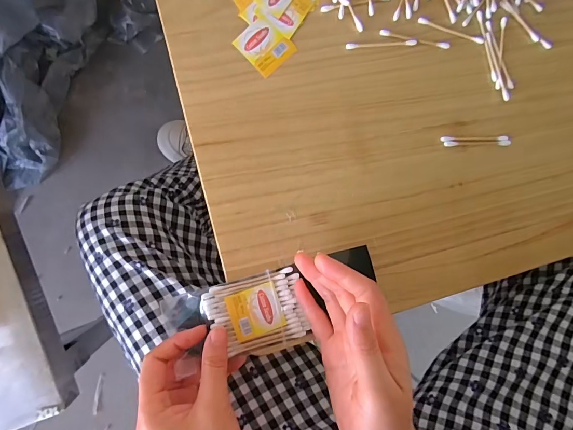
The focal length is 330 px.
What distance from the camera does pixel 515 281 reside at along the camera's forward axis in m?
0.422

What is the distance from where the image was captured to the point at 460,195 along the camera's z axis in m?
0.327

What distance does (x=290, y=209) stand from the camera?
29.3 centimetres

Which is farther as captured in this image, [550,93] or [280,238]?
[550,93]

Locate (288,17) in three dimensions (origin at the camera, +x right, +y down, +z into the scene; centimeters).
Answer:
(0.2, -17.9, 30.1)

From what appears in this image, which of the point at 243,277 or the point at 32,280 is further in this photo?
the point at 32,280

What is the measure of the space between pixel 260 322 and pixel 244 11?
0.271m

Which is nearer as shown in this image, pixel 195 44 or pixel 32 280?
pixel 195 44

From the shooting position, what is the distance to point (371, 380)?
201 mm

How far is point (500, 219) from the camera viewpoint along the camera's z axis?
0.336 metres

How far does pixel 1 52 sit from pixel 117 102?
20.9 cm

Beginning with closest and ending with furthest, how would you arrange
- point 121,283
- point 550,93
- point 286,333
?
point 286,333
point 121,283
point 550,93

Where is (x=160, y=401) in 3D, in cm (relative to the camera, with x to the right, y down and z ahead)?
(-8.8, 13.2, 23.2)

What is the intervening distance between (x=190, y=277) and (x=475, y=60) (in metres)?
0.360

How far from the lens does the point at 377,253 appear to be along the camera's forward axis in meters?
0.304

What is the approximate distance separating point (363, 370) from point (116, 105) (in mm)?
785

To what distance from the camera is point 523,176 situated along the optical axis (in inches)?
13.54

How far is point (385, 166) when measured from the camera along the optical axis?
0.309m

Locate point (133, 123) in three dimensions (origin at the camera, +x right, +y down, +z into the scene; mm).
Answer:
(-354, -212, 766)

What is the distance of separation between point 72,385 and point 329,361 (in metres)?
0.264

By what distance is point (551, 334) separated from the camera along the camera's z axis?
0.342 m

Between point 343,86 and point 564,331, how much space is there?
335 millimetres

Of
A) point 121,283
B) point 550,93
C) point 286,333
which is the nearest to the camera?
point 286,333
